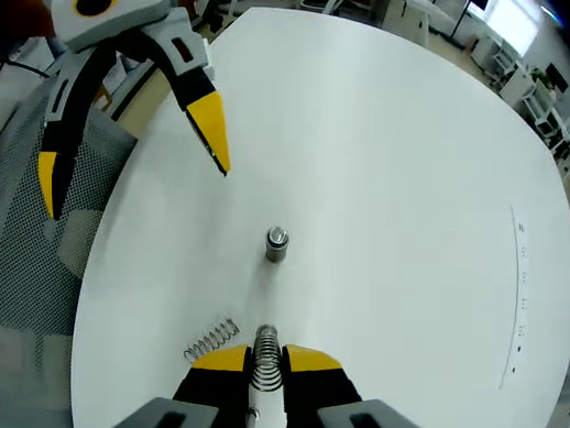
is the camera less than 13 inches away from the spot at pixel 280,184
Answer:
yes
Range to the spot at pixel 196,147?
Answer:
Depth: 24.4 centimetres.
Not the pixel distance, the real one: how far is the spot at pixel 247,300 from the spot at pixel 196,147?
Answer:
approx 17.5 centimetres
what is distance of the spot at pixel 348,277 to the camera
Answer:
Estimated at 20.1 centimetres.
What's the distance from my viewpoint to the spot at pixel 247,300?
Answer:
The camera is 18.8 centimetres from the spot at pixel 247,300.
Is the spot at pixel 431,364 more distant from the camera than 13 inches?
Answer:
no
